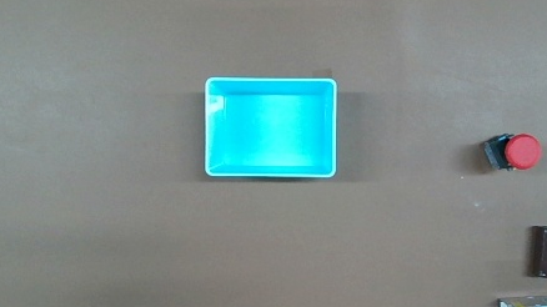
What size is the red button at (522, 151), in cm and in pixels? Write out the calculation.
Real size ≈ 4.0 cm
Endpoints: (505, 151), (541, 151)
Apparent size = 541 − 505 = 36 px
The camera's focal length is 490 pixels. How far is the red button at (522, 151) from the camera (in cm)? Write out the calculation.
Depth = focal length × real size / apparent size = 490 × 4.0 / 36 = 54.4 cm
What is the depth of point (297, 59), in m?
0.596
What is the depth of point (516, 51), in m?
0.592
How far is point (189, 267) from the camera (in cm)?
60.9
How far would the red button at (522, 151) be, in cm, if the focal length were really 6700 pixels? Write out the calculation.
Depth = focal length × real size / apparent size = 6700 × 4.0 / 36 = 744.4 cm
